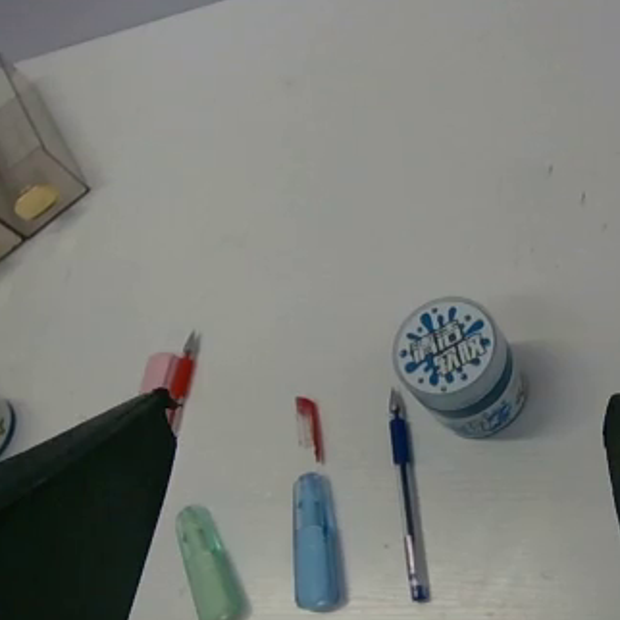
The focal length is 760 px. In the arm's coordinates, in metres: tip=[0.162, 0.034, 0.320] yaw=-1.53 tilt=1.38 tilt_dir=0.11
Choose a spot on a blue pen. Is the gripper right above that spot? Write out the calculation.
Blue pen: at (401, 441)
Where the gripper would land: (616, 608)
Gap right in the picture ≈ -0.121 m
Gap up in the picture ≈ 0.105 m
Picture right, in the arm's axes = (cos(yaw), sin(yaw)) = (cos(-1.53), sin(-1.53)) = (0.041, -0.999)
Picture up, in the arm's axes = (-sin(yaw), cos(yaw)) = (0.999, 0.041)
Move = gap right * picture right + gap up * picture up = -0.121 * (0.041, -0.999) + 0.105 * (0.999, 0.041) = (0.100, 0.125) m
Target = tip + move = (0.162, 0.034) + (0.100, 0.125) = (0.262, 0.159) m
Distance to move = sqrt(0.100^2 + 0.125^2) = 0.160 m
Lined up (within 0.02 m)? 0.160 >= 0.02, so no
